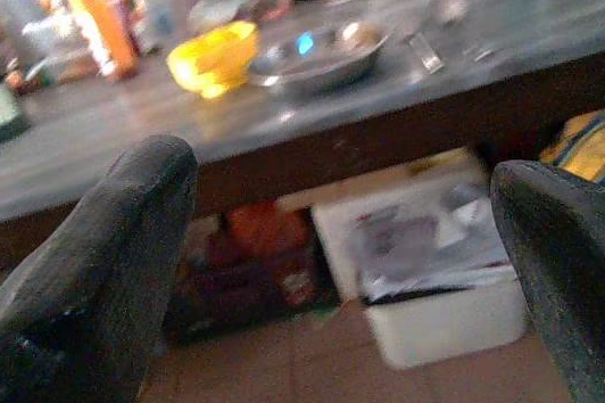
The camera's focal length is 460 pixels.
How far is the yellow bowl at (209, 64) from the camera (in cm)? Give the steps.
Actual size ≈ 10.3 cm
Edge pixels: (175, 80), (257, 43)
Size in pixels = √((257 − 175)² + (80 − 43)²) = 90 px
Distance = focal length × actual size ÷ size in pixels = 460 × 10.3 ÷ 90 = 52.6 cm
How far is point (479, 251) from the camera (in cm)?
84.6
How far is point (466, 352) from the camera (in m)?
0.949
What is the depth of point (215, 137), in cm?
44.4
